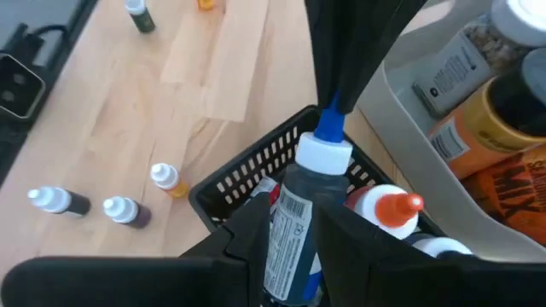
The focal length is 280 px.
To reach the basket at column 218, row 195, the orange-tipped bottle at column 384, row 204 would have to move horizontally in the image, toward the left.
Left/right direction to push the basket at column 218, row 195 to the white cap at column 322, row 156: right.
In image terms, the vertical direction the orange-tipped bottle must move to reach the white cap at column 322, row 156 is up.
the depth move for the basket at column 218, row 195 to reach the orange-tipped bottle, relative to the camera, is closer
